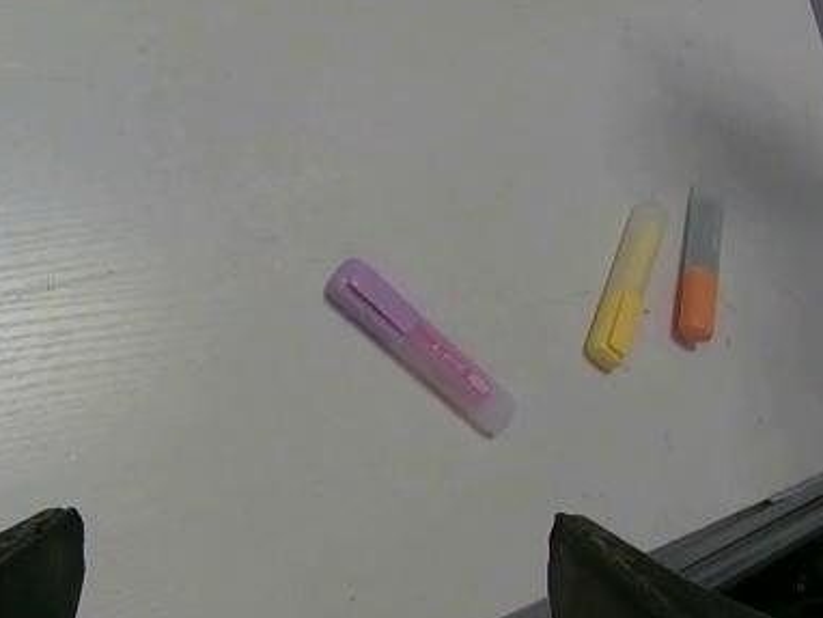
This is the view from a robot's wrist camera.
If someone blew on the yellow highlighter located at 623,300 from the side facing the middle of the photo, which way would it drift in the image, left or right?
Right.

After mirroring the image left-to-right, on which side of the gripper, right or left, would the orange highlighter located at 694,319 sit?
Left.

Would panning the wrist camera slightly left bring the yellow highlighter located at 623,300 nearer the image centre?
No.

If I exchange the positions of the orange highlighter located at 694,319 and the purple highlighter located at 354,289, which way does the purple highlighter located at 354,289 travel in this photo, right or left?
Right.

